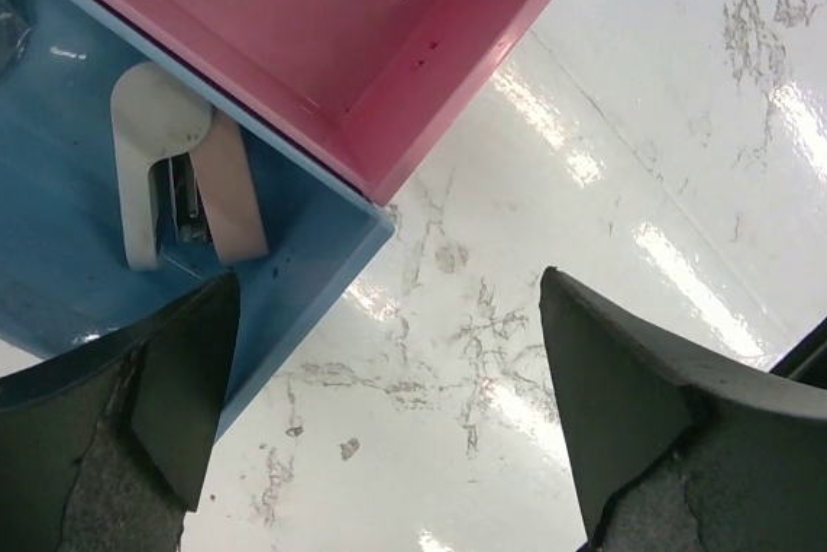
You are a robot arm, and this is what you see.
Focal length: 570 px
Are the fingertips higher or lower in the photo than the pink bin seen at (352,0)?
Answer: Lower.
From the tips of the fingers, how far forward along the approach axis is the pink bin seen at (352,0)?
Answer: 3.5 inches.
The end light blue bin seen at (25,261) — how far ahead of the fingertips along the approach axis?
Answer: 0.2 inches.
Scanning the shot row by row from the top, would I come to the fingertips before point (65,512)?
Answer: Yes.
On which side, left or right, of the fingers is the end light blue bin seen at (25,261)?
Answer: Left.
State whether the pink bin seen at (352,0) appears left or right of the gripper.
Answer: Left.
